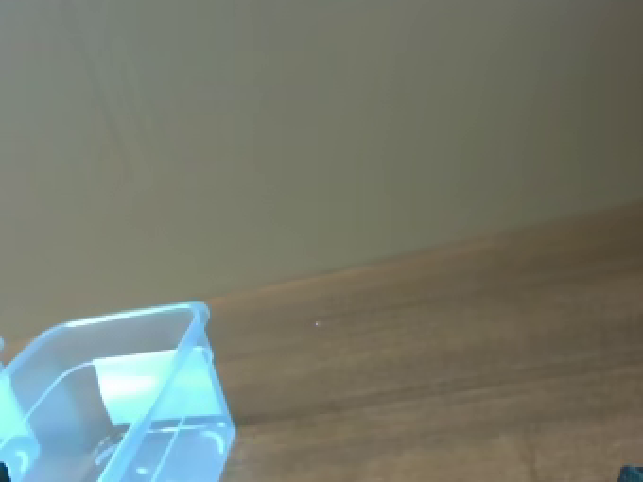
distance camera to the point at (628, 10) (centimetres): 54
shallower of the point at (619, 290) and the point at (108, 97): point at (619, 290)
the point at (524, 116) distance from viewpoint (centimetres): 58
distance the point at (311, 356) to the point at (120, 365) (centimetres): 15
the point at (120, 365) or the point at (161, 479) in front: point at (161, 479)
the point at (311, 356) camera range (centimetres): 50
